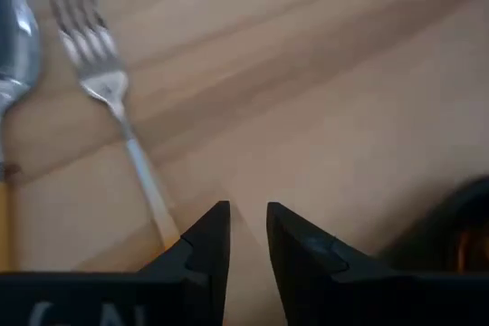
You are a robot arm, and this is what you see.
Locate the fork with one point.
(110, 91)

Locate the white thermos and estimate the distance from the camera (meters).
I can't find the white thermos in this picture.

